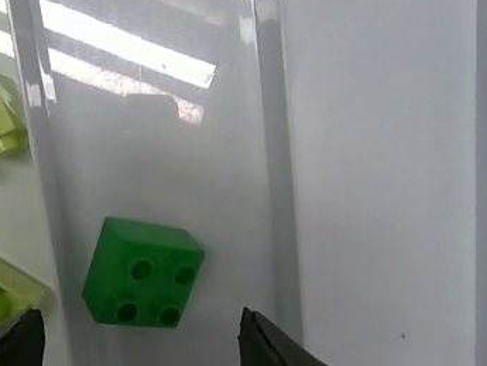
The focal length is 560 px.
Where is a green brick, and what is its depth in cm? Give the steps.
Location: (143, 273)
Endpoints: (127, 324), (158, 225)
Span in the image = √((158 − 127)² + (324 − 225)²) = 104 px
Physical span ≈ 3.6 cm
Depth = focal length × physical span / span in the image = 560 × 3.6 / 104 = 19.4 cm
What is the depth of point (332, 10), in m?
0.192
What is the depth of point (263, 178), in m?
0.205
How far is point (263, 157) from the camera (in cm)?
20.3
